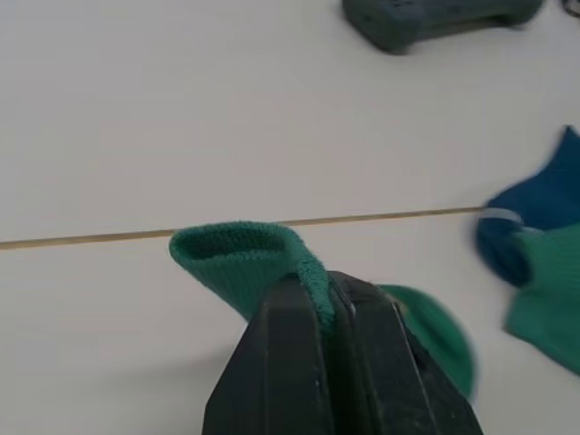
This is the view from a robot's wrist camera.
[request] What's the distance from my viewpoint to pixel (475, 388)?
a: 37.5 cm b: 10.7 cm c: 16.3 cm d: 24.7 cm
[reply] d
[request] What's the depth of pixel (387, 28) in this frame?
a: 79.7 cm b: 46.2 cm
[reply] b
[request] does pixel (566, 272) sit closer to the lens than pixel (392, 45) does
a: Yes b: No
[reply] a
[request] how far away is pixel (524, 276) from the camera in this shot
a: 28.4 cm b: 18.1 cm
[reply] a
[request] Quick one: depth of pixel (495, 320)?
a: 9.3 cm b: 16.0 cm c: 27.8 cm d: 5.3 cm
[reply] c
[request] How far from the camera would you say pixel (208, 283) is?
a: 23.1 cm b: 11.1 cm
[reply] b
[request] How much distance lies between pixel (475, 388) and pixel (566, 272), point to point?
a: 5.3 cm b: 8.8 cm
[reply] b
